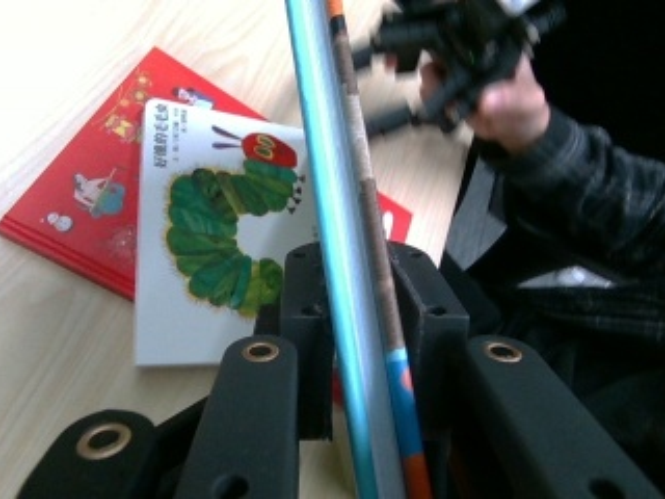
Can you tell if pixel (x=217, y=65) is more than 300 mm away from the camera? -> yep
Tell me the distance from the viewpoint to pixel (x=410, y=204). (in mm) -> I'd say 413 mm.
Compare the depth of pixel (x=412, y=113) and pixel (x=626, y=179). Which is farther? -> Pixel (x=626, y=179) is more distant.
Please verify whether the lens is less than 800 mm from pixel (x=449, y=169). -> yep
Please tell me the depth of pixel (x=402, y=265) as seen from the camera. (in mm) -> Its depth is about 96 mm.
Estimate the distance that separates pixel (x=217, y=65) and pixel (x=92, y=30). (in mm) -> About 93 mm.
